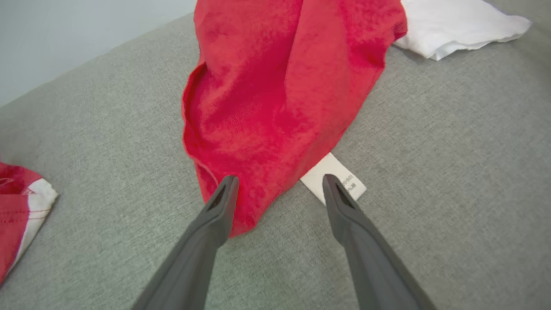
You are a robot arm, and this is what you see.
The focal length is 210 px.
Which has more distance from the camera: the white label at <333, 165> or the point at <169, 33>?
point at <169, 33>
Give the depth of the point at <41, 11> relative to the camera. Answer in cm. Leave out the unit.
31.4
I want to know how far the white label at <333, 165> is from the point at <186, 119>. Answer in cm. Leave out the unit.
9.4
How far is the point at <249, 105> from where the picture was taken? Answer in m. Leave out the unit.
0.139
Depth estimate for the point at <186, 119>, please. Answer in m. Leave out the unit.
0.131
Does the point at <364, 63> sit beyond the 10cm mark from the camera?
Yes.
